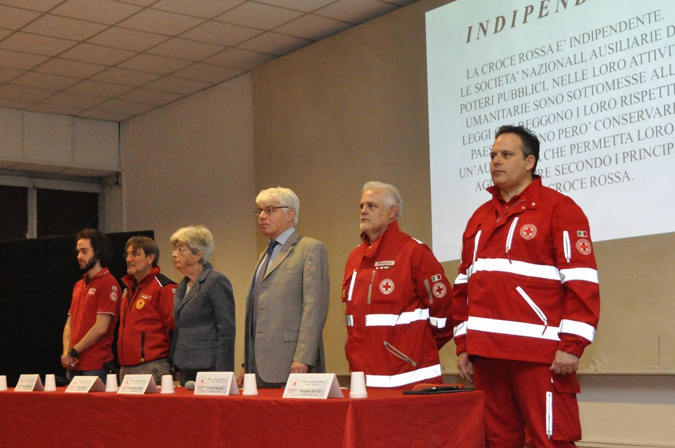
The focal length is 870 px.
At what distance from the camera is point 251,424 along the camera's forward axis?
2644 mm

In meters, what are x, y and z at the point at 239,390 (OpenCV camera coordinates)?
(-0.34, 0.58, 2.99)

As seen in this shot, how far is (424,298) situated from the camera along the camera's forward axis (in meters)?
3.25

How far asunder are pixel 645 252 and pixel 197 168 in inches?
194

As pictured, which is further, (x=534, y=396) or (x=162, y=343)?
(x=162, y=343)

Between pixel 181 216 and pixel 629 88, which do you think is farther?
pixel 181 216

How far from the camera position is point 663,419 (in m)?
4.53

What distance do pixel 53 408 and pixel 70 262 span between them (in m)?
3.04

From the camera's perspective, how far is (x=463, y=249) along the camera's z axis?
3.03 m

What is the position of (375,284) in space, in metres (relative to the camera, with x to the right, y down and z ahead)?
(0.14, 0.23, 3.28)

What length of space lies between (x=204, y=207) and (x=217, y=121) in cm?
82

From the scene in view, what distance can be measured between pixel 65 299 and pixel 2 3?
213 centimetres

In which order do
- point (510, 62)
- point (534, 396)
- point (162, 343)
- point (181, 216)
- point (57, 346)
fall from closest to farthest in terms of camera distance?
point (534, 396) → point (162, 343) → point (510, 62) → point (57, 346) → point (181, 216)

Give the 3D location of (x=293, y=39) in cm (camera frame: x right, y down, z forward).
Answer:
(-35, -146, 696)

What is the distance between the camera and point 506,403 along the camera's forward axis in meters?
2.80

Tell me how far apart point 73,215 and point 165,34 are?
372 centimetres

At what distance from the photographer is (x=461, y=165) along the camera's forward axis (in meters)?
5.59

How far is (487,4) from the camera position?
5524 millimetres

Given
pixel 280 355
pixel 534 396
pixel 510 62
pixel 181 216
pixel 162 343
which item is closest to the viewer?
pixel 534 396

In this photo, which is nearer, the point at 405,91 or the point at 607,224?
the point at 607,224

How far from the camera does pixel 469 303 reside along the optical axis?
2839 mm

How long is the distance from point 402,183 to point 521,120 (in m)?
1.12

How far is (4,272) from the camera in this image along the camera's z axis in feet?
21.7
